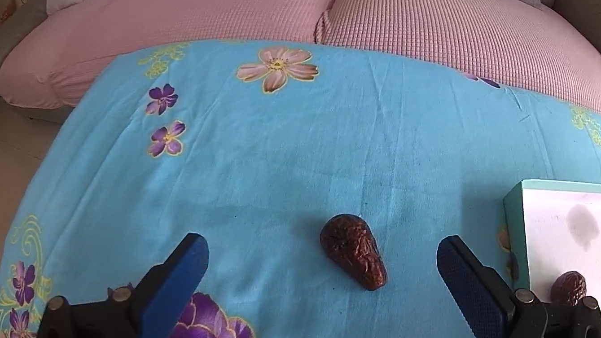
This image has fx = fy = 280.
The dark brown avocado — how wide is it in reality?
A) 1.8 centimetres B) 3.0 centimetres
B

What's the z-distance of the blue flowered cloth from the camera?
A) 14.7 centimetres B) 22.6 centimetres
B

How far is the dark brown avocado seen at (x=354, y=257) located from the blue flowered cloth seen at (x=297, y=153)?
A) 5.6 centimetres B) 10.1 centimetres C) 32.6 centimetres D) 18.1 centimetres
B

